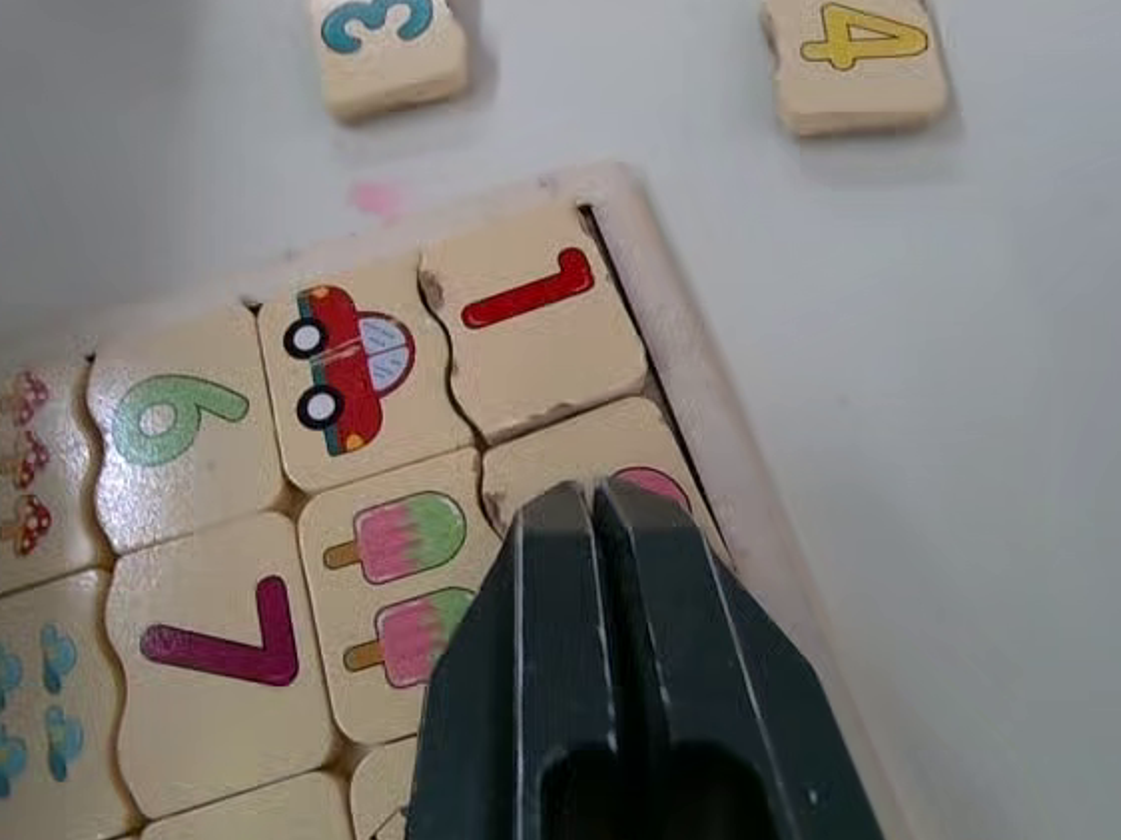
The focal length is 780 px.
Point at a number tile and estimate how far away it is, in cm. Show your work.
Pixel: (178, 398)
Edges: (104, 442), (271, 411)
Span in the image = sqrt((271 - 104)**2 + (442 - 411)**2) = 170 px
Actual span ~ 2.7 cm
Distance = focal length * actual span / span in the image = 780 * 2.7 / 170 = 12.4 cm
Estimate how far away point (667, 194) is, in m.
0.12
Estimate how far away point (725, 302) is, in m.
0.12
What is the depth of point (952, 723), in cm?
9.5
